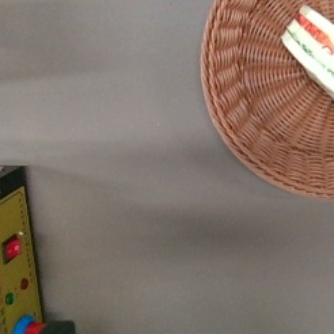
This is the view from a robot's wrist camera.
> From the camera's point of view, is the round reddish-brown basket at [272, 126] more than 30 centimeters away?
yes
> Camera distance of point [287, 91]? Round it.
58 centimeters
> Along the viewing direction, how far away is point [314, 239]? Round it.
64 centimeters
